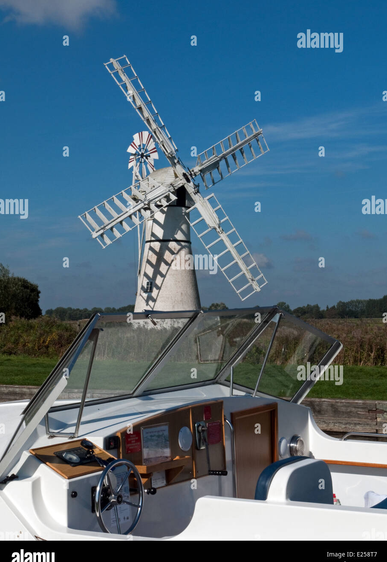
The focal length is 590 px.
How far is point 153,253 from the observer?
2105 cm

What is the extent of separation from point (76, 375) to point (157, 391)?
49.8 inches

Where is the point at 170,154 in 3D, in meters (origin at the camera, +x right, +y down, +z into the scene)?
(-0.84, -4.63, 21.64)

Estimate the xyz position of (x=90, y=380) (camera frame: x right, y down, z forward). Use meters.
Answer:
(-0.71, 0.69, 4.07)

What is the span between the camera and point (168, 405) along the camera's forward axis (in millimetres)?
4486

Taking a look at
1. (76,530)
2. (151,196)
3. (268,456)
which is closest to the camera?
(76,530)

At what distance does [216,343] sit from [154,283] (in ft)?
52.9

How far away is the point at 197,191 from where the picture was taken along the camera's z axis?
2143 centimetres

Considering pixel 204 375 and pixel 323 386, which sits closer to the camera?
pixel 204 375

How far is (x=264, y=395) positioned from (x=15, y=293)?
106 ft

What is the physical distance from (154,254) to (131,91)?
20.3 feet

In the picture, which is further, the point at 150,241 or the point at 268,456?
the point at 150,241

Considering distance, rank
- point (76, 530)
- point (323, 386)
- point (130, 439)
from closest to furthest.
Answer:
1. point (76, 530)
2. point (130, 439)
3. point (323, 386)

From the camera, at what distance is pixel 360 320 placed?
14546 millimetres

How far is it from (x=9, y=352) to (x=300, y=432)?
13691mm

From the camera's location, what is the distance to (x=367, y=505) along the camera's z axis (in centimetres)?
457

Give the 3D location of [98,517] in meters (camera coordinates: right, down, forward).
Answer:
(-0.55, 1.35, 3.36)

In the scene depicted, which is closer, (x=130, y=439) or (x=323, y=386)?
(x=130, y=439)

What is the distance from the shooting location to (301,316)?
1712 centimetres

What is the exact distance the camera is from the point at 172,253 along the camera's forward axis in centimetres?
2079

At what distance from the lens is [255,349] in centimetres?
521

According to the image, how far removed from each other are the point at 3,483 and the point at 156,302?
17.6 metres
